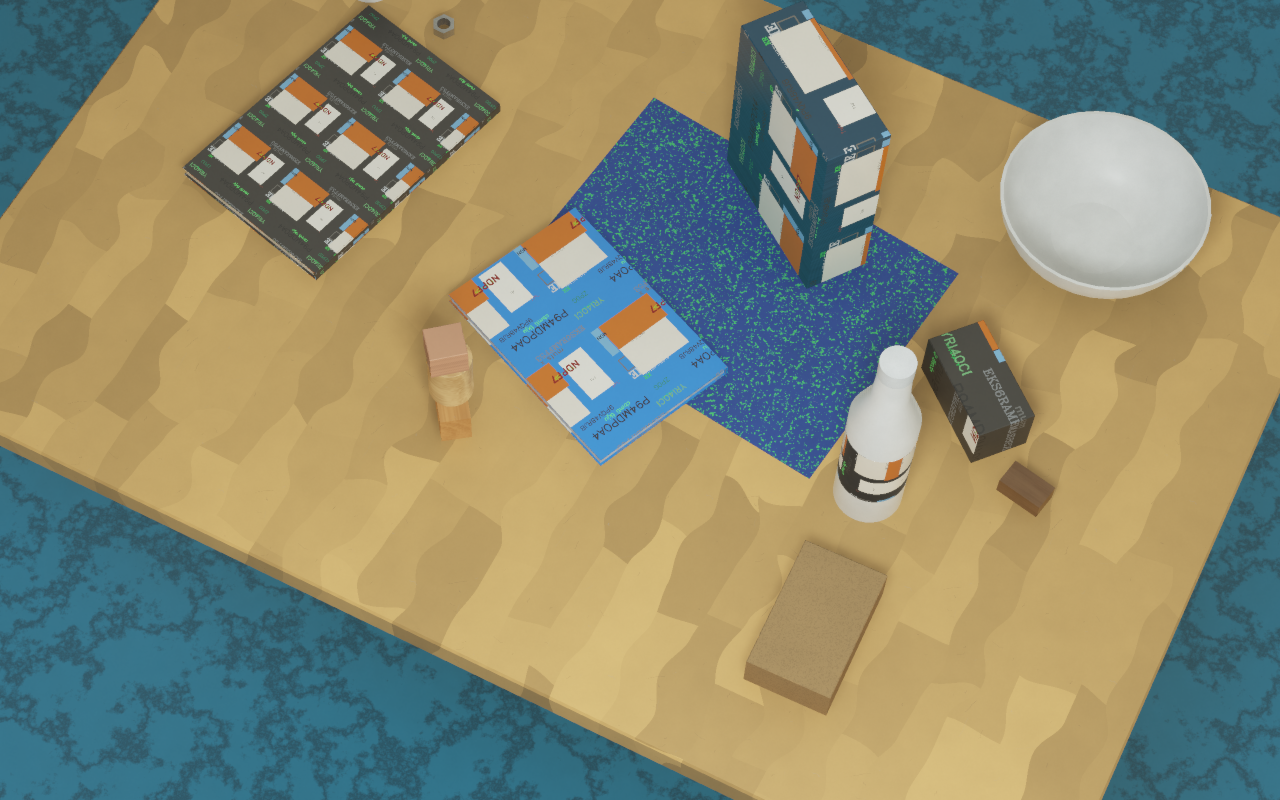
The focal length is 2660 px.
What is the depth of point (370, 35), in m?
2.488
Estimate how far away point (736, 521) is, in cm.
227.6
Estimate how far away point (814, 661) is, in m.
2.175
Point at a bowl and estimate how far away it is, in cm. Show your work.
Position in the image: (1104, 204)
Endpoints: (1001, 205), (1210, 205)
Apparent size = 1210 - 1001 = 209 px
Real size ~ 18.5 cm
Depth = focal length * real size / apparent size = 2660 * 18.5 / 209 = 235.5 cm
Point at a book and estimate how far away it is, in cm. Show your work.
Position in the image: (588, 335)
Endpoints: (529, 387), (645, 281)
Apparent size = sqrt((645 - 529)**2 + (387 - 281)**2) = 157 px
Real size ~ 14.7 cm
Depth = focal length * real size / apparent size = 2660 * 14.7 / 157 = 249.1 cm
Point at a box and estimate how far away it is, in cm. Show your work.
Position in the image: (977, 391)
Endpoints: (947, 333), (1007, 448)
Apparent size = sqrt((1007 - 947)**2 + (448 - 333)**2) = 130 px
Real size ~ 11.1 cm
Depth = focal length * real size / apparent size = 2660 * 11.1 / 130 = 227.1 cm
